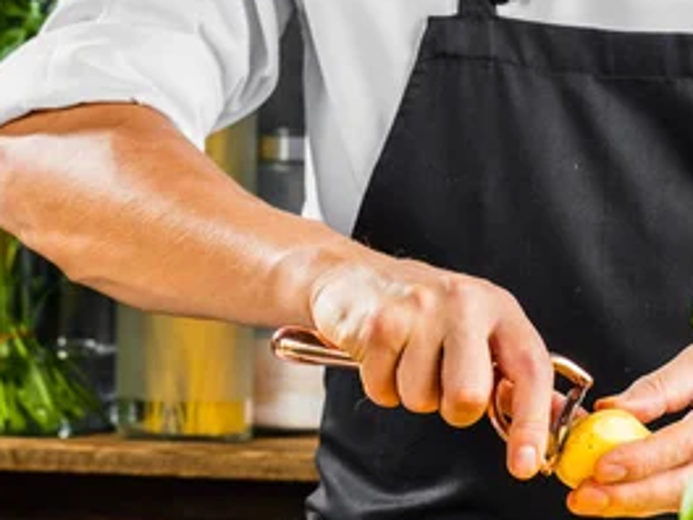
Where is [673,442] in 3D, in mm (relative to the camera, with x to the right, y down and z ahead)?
(256, 143, 1562)

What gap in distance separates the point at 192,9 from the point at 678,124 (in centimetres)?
51

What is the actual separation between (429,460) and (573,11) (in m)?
0.49

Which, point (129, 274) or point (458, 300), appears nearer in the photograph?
point (458, 300)

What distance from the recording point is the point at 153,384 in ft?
10.2

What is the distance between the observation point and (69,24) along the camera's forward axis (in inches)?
81.2

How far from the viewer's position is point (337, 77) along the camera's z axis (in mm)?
2108

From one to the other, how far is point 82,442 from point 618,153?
132 cm

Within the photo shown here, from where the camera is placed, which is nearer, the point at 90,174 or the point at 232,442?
the point at 90,174

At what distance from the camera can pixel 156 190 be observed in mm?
1839

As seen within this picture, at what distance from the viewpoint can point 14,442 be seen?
121 inches

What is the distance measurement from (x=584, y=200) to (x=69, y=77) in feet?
1.72

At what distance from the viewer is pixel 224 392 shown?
3.08 m

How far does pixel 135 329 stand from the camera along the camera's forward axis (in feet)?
10.2

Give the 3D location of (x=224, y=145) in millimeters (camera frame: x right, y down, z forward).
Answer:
(-185, -173, 3080)

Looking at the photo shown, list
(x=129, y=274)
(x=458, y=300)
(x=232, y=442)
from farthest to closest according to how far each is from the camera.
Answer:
(x=232, y=442) > (x=129, y=274) > (x=458, y=300)

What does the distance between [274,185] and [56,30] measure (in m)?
1.14

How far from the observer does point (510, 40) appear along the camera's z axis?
206 cm

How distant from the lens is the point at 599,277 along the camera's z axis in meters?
2.02

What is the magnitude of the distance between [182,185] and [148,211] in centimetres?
4

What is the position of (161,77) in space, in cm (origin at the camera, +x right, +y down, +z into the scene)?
(-18, -18, 200)

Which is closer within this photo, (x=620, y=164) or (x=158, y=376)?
(x=620, y=164)

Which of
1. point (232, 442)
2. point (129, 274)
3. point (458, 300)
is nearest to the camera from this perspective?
point (458, 300)
